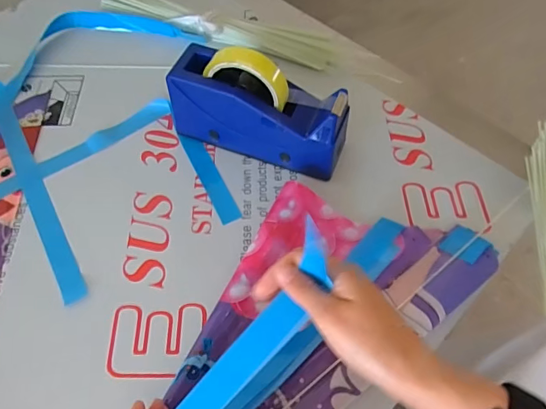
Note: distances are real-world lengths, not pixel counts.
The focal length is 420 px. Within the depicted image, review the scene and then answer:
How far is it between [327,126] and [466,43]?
1.191 metres

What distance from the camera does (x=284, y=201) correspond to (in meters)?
0.459

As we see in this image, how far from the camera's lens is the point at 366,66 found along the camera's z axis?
0.595 m

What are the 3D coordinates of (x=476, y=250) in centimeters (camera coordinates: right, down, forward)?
(20.7, 4.7, 43.1)

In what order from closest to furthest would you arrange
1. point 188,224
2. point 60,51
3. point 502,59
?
point 188,224
point 60,51
point 502,59

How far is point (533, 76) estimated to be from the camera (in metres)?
1.348

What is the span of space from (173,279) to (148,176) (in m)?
0.141

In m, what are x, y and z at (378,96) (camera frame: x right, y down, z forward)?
(0.143, -0.146, 0.576)

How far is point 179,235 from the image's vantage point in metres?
0.473

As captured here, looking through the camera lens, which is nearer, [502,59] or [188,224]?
[188,224]

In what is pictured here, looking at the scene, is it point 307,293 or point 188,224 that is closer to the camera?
point 307,293

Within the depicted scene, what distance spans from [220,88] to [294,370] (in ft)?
0.972

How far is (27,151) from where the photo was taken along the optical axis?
1.749 feet

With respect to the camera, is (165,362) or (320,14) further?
(320,14)

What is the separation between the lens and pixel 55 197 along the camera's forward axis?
49.9 centimetres

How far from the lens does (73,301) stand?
434 mm

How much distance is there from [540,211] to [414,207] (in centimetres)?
14.0

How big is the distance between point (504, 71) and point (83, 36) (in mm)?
1273

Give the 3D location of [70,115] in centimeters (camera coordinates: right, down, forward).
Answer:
(-27.2, -11.9, 56.7)

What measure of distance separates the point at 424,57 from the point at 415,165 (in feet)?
3.344

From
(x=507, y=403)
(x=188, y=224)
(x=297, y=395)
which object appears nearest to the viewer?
(x=507, y=403)

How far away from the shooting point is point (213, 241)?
0.469 metres

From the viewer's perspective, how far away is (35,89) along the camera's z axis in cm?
58.8
